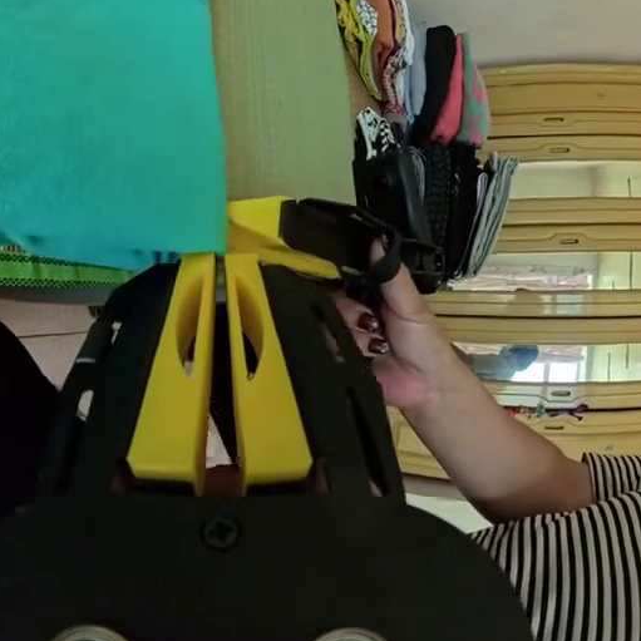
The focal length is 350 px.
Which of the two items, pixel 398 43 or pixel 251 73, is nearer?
pixel 251 73

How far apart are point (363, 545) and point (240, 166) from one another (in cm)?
35.9

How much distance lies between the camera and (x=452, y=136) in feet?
4.173

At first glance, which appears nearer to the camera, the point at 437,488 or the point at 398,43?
the point at 398,43

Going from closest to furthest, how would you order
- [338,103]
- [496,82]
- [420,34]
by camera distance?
[338,103] < [420,34] < [496,82]

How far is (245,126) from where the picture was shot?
0.348 m

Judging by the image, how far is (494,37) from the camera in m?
1.326

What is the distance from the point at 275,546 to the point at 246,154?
1.234 feet

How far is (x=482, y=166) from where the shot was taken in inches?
50.91

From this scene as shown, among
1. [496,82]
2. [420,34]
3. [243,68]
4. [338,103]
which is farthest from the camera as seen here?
[496,82]

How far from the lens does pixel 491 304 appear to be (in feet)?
5.780

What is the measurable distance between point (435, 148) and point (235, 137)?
1.182m

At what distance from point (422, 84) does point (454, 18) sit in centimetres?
50.3

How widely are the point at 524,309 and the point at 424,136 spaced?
0.996 m

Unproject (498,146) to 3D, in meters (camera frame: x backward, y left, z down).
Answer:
(-1.599, -0.964, -0.825)

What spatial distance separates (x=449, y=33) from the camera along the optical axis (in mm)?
1107

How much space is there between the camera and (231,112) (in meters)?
0.320

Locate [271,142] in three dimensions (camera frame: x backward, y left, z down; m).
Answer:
(-0.408, 0.054, -0.223)

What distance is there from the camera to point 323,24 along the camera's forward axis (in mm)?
638

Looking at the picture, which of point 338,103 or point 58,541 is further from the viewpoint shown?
point 338,103

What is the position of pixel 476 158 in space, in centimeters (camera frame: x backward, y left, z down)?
(-125.4, -63.9, -58.9)

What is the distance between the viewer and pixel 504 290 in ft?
5.675

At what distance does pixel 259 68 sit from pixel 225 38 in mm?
79
